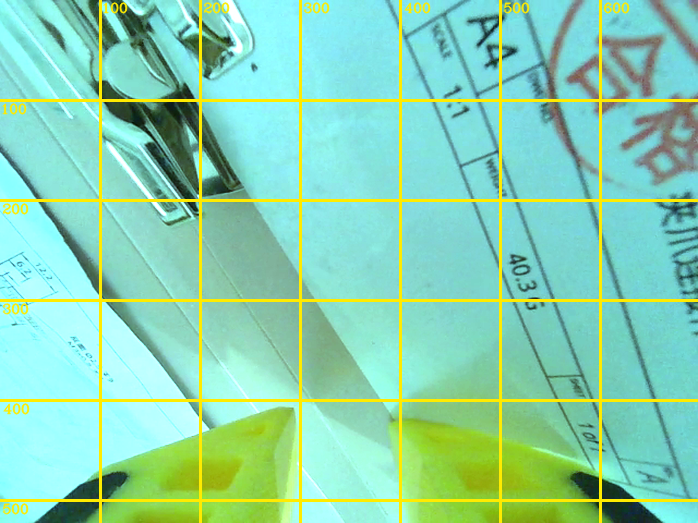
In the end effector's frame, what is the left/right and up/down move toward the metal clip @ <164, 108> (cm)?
2.8 centimeters left, 6.6 centimeters up
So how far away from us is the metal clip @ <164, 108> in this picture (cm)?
about 6.3 centimeters
